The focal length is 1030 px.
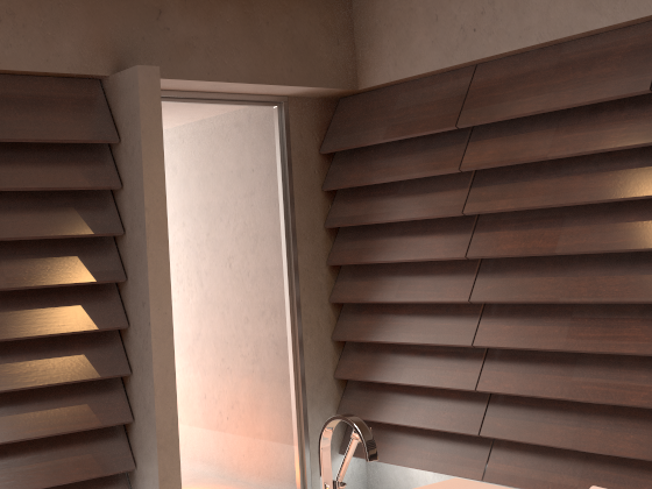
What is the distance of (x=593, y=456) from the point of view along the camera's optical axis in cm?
411

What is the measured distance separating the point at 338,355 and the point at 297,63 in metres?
1.49

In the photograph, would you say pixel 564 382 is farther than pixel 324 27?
No

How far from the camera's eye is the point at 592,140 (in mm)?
3954

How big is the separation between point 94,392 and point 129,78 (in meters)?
1.27

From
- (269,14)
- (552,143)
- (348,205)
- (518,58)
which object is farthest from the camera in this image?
(348,205)

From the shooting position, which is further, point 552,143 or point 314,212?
point 314,212

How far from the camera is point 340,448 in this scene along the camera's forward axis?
17.2ft

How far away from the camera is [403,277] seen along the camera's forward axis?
4.89 m

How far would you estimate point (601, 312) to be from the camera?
4035 millimetres

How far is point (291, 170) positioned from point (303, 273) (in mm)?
515

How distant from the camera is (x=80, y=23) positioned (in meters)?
4.21

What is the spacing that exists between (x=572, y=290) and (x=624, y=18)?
1.06 metres

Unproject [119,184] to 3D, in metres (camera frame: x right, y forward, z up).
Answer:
(-0.85, 4.21, 0.25)

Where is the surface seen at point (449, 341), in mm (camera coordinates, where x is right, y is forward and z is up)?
(544, 4593, -425)

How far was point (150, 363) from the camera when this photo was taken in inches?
161

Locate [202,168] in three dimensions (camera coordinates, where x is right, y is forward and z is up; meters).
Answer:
(-0.59, 4.87, 0.36)

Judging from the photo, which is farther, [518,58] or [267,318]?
[267,318]

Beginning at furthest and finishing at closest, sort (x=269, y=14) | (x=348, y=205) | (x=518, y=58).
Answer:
(x=348, y=205) > (x=269, y=14) > (x=518, y=58)

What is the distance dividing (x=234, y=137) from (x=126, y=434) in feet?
5.00

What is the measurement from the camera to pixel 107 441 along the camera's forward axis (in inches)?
165

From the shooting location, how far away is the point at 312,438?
5.16 metres

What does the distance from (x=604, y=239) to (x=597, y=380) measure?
0.55 meters
